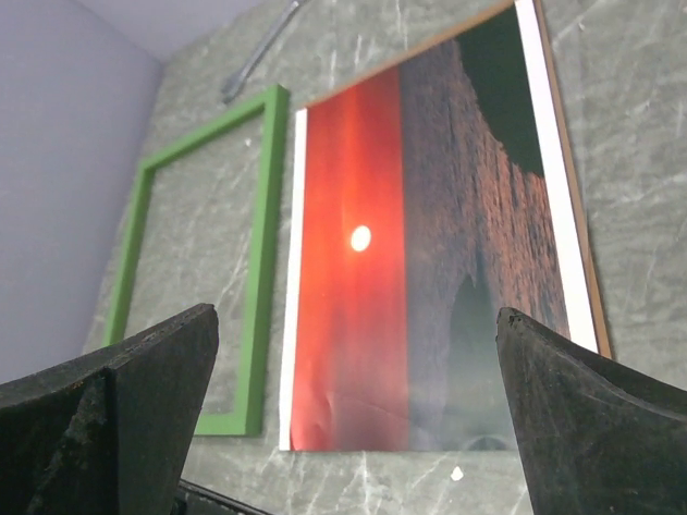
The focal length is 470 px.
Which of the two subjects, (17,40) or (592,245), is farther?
(17,40)

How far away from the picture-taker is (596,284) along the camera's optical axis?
32.1cm

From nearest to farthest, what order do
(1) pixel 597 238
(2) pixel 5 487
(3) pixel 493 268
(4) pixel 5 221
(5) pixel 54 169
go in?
(2) pixel 5 487 < (1) pixel 597 238 < (3) pixel 493 268 < (4) pixel 5 221 < (5) pixel 54 169

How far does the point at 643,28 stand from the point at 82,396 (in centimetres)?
44.4

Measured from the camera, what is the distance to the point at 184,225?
2.318 ft

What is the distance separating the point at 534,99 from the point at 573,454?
374mm

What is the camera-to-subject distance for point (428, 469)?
0.364 m

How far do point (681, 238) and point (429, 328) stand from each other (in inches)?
7.63

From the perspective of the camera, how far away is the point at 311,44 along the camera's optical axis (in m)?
0.643

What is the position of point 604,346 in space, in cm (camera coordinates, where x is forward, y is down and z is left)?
(30.5, 6.0, -17.6)

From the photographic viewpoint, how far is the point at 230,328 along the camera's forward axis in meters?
0.571

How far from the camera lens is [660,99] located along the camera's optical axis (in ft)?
1.094

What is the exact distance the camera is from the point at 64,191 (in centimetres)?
81.4

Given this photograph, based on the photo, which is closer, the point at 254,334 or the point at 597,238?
the point at 597,238

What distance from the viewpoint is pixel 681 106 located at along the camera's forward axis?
32.3 centimetres

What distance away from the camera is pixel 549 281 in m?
0.343

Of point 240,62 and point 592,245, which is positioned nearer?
point 592,245

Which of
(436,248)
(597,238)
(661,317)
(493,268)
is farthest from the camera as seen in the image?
(436,248)

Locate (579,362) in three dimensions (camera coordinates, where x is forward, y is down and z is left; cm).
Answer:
(9.3, 2.1, -4.8)

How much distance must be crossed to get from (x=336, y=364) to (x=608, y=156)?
0.952 ft

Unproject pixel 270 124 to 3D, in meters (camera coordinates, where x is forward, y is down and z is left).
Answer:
(0.610, -0.170, 0.092)

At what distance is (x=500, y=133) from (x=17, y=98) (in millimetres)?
759

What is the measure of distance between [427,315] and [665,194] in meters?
0.199
